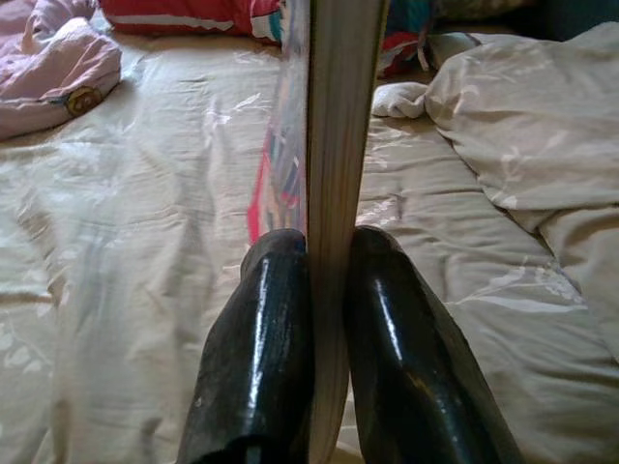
### How far apart, point to point, are point <559, 333> and point <583, 310> in inches? Answer in a sentence.
It comes to 1.8 inches.

### Taking 40 inches as the threshold, is point <559, 333> beyond it from the camera? Answer yes or no.
no

### What is the distance between the camera and point <139, 442> in inches? Answer in a sentence.
It's roughly 12.9 inches from the lens.

### Give the depth of point <583, 310> relative to the camera. (Unit: inches) Tell me briefly.
About 16.0 inches from the camera.

### Which of these two is further from the camera: point <77, 408>, point <427, 160>? Answer in a sentence.
Point <427, 160> is the more distant one.

### how far is point <99, 349> from point <90, 266> in real life
(Unit: inches) Answer in a sentence.
They're about 4.8 inches apart.

### How far from the camera would you say point <90, 266> is in inches? Tell me briefly.
18.3 inches, roughly.

